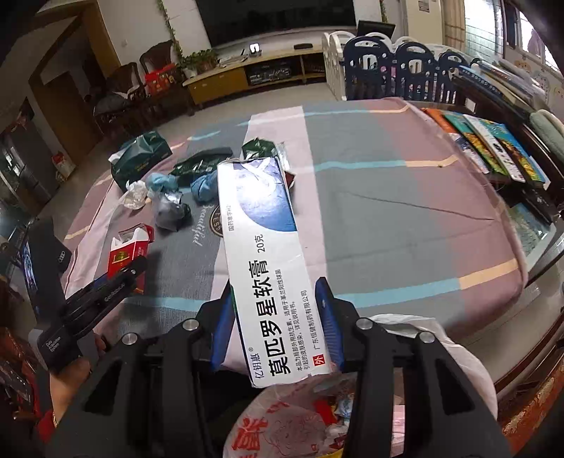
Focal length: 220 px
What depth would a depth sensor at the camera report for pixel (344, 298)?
~20 centimeters.
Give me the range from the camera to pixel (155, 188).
~34 centimeters.
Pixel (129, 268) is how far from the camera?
~19 centimeters.
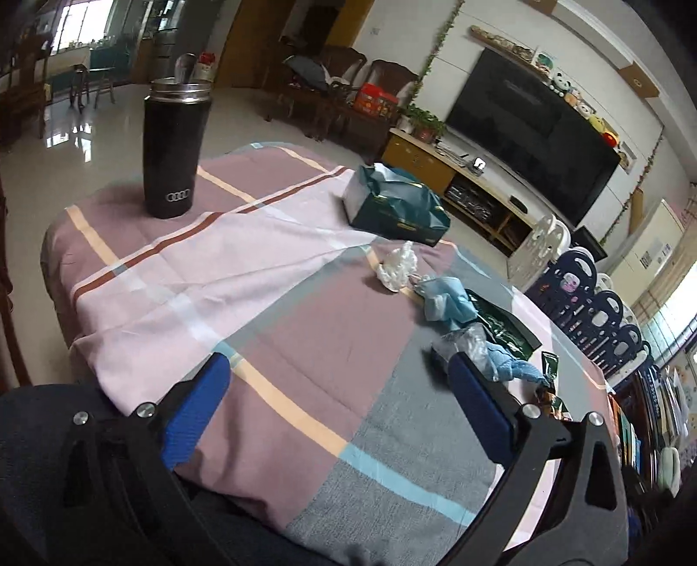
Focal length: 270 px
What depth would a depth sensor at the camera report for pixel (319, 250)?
~31 centimeters.
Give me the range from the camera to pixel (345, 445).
~17 centimeters.
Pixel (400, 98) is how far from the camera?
~218 centimeters.
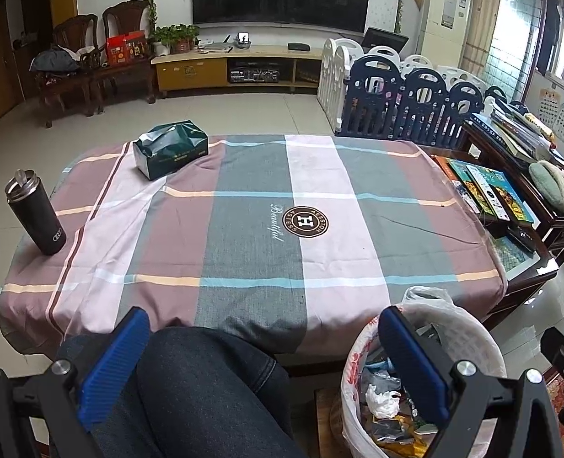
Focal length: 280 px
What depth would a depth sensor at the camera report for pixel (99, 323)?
~33 centimeters.
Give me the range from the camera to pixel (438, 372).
~7 centimeters.
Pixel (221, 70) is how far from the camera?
~209 centimeters.
